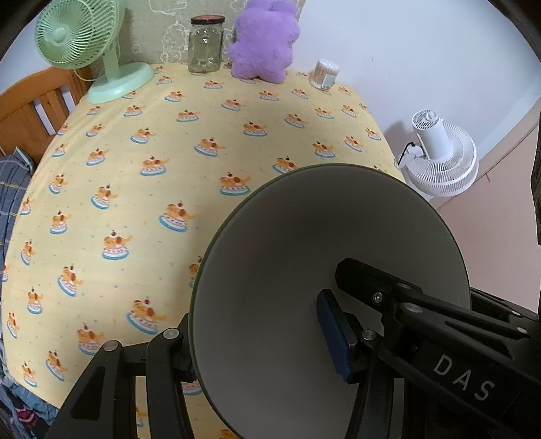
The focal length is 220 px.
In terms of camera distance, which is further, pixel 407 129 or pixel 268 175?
pixel 407 129

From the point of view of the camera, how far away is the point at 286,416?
0.069m

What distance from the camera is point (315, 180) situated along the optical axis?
0.290ft

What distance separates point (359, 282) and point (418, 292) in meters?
0.034

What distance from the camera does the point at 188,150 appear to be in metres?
0.281

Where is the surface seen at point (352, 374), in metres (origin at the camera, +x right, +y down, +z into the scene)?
(0.030, 0.055, 0.059)

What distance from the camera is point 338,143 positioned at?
35.8cm

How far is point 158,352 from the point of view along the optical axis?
6.0cm

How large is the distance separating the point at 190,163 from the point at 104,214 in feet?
0.443

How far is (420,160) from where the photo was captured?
1.858 feet

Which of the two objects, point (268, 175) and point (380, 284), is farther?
point (268, 175)

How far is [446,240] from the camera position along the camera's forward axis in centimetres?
8.3

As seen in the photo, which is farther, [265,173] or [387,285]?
[265,173]

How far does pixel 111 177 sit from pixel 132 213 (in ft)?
0.250

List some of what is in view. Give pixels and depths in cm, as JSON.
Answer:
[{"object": "table", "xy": [197, 138], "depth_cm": 29.4}]

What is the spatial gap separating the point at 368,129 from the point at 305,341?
1.492 ft

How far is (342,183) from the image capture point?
0.092 meters

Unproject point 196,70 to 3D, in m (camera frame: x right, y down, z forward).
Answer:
(-0.165, -0.342, 0.383)
